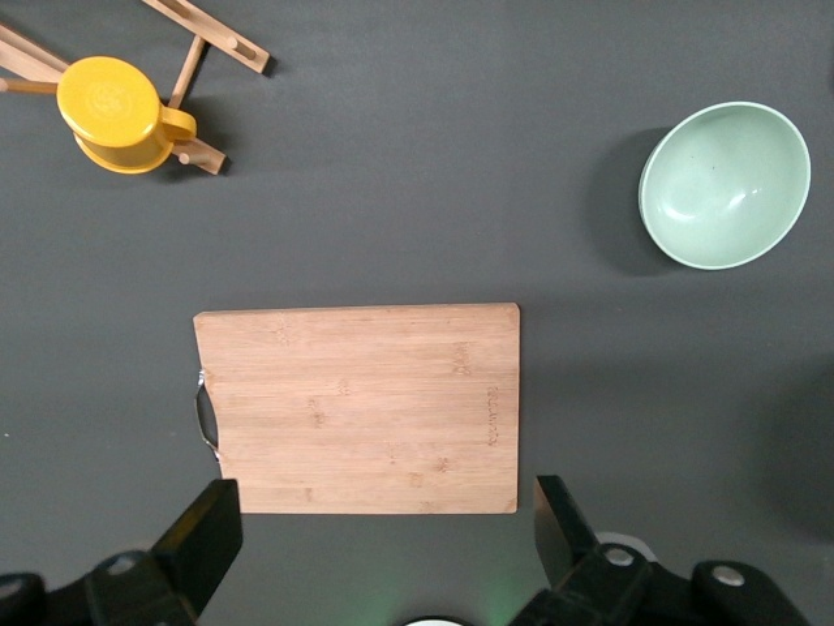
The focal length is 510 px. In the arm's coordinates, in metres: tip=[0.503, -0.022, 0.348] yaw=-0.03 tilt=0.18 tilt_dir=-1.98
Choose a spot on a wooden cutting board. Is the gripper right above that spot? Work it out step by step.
Wooden cutting board: at (362, 410)
Spot straight below the gripper: (434, 289)
Error right in the picture ≈ -0.077 m
Error up in the picture ≈ -0.127 m
Picture right, in the arm's axes = (cos(yaw), sin(yaw)) = (cos(-0.03), sin(-0.03)) = (1.000, -0.030)
Picture up, in the arm's axes = (-sin(yaw), cos(yaw)) = (0.030, 1.000)
Move = error right * picture right + error up * picture up = -0.077 * (1.000, -0.030) + (-0.127) * (0.030, 1.000) = (-0.081, -0.125) m
Target = tip + move = (0.503, -0.022) + (-0.081, -0.125) = (0.422, -0.147) m
Length of the move = sqrt((-0.081)^2 + (-0.125)^2) = 0.149 m
Lined up (within 0.02 m)? 0.149 >= 0.02, so no
